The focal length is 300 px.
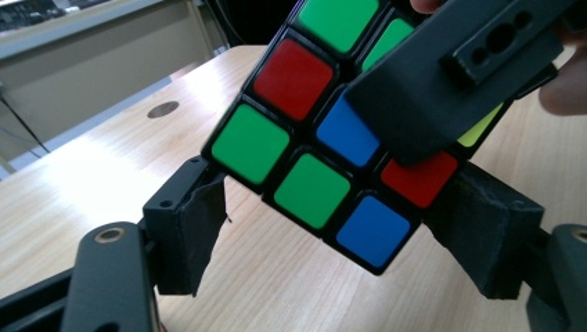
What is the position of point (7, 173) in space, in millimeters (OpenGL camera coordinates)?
(-1212, -32, -1266)

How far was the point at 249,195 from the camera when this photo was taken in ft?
0.84

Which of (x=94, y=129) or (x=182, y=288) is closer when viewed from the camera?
(x=182, y=288)

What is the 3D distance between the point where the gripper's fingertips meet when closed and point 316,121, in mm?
34

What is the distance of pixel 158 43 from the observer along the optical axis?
1645mm

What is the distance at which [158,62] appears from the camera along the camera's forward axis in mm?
1671

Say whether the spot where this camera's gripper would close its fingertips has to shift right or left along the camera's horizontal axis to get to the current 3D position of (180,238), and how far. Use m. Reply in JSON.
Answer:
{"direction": "left", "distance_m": 0.037}

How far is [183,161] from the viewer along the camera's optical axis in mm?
324

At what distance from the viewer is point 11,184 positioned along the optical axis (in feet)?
1.21

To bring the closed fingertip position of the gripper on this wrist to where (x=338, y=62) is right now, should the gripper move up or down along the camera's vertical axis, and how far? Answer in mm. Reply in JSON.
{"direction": "up", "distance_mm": 25}

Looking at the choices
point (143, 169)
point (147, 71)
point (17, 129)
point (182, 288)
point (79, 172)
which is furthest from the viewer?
point (147, 71)

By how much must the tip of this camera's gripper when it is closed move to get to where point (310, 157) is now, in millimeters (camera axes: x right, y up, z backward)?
(-5, 4, 28)

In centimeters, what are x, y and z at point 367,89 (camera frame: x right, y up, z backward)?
(1.5, 1.6, -6.3)

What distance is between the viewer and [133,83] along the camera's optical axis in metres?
1.58

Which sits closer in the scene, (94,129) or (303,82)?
(303,82)

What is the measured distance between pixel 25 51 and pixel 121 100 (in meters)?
0.41

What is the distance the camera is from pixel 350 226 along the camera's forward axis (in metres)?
0.09

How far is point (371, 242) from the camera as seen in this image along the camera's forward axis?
0.09 metres

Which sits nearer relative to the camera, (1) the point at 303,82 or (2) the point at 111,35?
(1) the point at 303,82

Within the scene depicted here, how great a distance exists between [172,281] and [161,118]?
1.303ft

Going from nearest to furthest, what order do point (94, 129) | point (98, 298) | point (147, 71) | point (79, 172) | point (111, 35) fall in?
point (98, 298) → point (79, 172) → point (94, 129) → point (111, 35) → point (147, 71)

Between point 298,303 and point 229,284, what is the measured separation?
0.161 feet

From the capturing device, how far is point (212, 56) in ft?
6.26

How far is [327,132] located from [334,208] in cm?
2.2

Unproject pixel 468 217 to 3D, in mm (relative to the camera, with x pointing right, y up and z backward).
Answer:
(47, -14, -80)

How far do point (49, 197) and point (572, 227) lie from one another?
1.384ft

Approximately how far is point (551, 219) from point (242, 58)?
0.50 m
